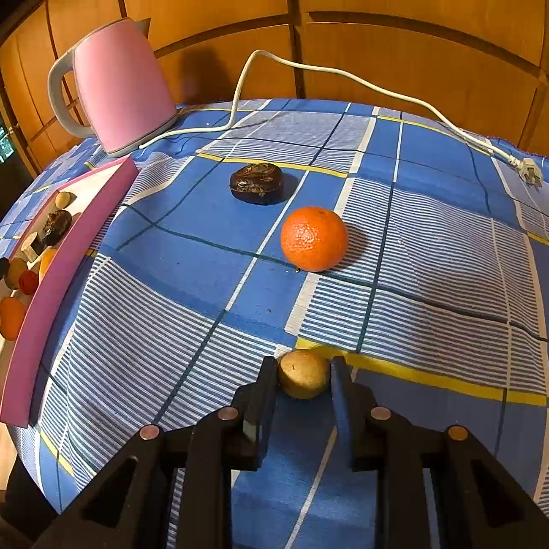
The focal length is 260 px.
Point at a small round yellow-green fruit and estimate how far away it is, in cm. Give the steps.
Location: (303, 370)
Opposite edges: (303, 349), (303, 398)
Size in the image = 398 - 349 = 49 px
True size ≈ 2.3 cm
Distance = focal length * true size / size in the image = 260 * 2.3 / 49 = 12.2 cm
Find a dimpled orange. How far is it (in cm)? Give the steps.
Location: (314, 237)
Opposite edges: (280, 239), (348, 239)
Size in the image = 348 - 280 = 68 px
True size ≈ 3.8 cm
Distance = focal length * true size / size in the image = 260 * 3.8 / 68 = 14.5 cm
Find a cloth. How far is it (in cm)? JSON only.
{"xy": [485, 302], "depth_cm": 14.0}
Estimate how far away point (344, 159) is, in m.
0.227
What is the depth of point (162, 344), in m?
0.131
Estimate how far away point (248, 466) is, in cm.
6.6
